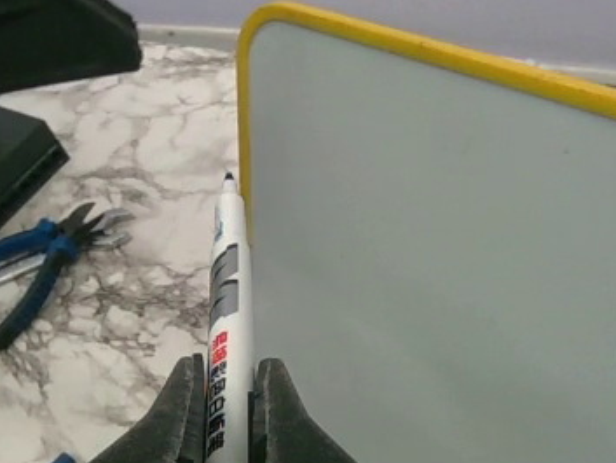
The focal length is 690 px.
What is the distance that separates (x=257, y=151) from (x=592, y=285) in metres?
0.145

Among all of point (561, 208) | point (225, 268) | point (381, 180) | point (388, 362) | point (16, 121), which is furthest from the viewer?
point (16, 121)

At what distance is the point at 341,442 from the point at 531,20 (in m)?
0.446

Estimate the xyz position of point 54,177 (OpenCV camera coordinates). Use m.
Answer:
(-0.259, -0.055, 0.690)

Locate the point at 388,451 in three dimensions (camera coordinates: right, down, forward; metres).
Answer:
(0.035, 0.096, 0.293)

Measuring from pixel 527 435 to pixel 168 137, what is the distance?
0.529 m

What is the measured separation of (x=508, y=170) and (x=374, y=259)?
0.229 ft

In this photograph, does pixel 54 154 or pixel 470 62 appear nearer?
pixel 470 62

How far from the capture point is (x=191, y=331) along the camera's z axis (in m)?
0.517

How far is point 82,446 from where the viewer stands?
1.540 ft

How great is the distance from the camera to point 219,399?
0.415ft

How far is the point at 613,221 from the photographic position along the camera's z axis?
18.9 centimetres

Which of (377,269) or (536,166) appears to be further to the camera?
(377,269)

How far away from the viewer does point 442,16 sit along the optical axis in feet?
2.144

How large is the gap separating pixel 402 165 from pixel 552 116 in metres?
0.057

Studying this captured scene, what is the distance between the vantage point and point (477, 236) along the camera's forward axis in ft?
0.734

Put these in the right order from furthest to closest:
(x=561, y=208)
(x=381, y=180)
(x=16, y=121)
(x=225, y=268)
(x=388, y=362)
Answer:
(x=16, y=121)
(x=388, y=362)
(x=381, y=180)
(x=561, y=208)
(x=225, y=268)

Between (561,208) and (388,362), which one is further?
(388,362)

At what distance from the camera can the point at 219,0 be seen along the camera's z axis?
0.781m

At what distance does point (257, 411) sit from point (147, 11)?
82.3cm

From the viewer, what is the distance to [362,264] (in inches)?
10.54

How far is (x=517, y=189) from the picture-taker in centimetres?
20.8

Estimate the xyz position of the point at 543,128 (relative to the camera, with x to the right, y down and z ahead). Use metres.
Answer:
(0.065, -0.028, 0.196)
